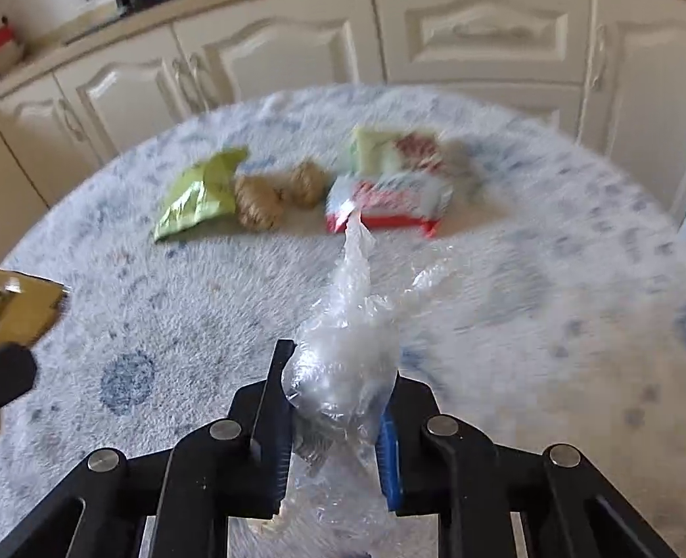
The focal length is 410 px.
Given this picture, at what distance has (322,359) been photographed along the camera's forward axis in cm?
9.7

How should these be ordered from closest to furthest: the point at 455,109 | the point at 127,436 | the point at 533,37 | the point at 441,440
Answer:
the point at 441,440 < the point at 127,436 < the point at 455,109 < the point at 533,37

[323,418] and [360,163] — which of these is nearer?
[323,418]

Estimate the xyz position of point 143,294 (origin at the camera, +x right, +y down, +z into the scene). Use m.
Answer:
(-0.125, 0.012, 0.235)

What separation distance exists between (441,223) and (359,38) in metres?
0.574

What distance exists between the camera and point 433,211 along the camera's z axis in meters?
0.216

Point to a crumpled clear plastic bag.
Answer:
(343,373)

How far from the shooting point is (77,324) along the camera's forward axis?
22.8 centimetres

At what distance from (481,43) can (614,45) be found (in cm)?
27.1

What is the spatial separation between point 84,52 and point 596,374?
3.431ft

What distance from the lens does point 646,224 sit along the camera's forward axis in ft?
0.646

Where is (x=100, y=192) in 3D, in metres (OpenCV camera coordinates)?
(-0.228, -0.078, 0.328)

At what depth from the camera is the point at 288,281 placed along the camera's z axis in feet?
0.727

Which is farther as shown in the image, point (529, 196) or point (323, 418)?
point (529, 196)

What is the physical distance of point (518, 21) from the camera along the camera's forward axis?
0.559 meters

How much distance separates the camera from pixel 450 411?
0.161 m

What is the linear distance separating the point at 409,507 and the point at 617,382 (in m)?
0.136

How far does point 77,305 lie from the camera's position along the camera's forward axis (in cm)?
23.9
